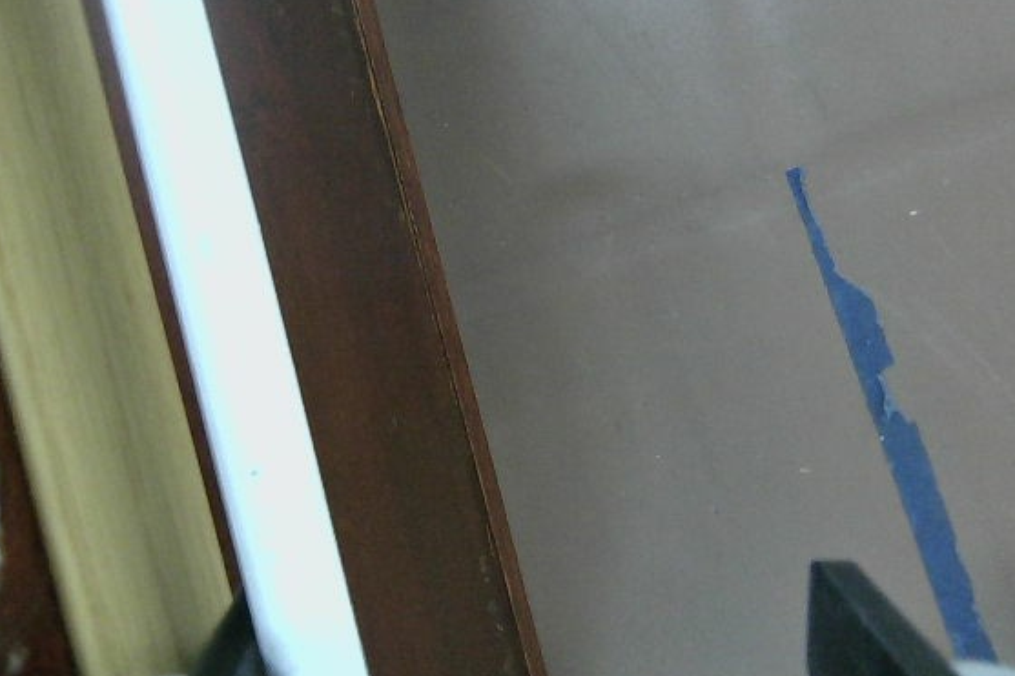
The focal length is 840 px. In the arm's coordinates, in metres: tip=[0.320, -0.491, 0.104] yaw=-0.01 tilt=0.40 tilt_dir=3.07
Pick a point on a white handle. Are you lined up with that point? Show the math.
White handle: pixel (184, 135)
Where the gripper would land: (659, 449)
Gap right in the picture ≈ -0.026 m
Gap up in the picture ≈ 0.081 m
Picture right, in the arm's axes = (cos(yaw), sin(yaw)) = (cos(-0.01), sin(-0.01)) = (1.000, -0.010)
Picture up, in the arm's axes = (-sin(yaw), cos(yaw)) = (0.010, 1.000)
Move = gap right · picture right + gap up · picture up = -0.026 · (1.000, -0.010) + 0.081 · (0.010, 1.000) = (-0.025, 0.081) m
New position = tip + move = (0.320, -0.491) + (-0.025, 0.081) = (0.295, -0.410) m
Length of the move = √((-0.025)² + 0.081²) = 0.085 m
Lined up (within 0.02 m)? 0.085 ≥ 0.02, so no
